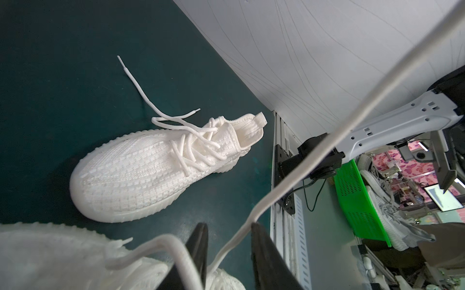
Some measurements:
To be in line with the shoe at (129, 178), the fingertips should slide 3.9 inches to the left.
Counting only the direction the gripper points, the shoe at (129, 178) is ahead of the jaw tips by 2.6 inches.
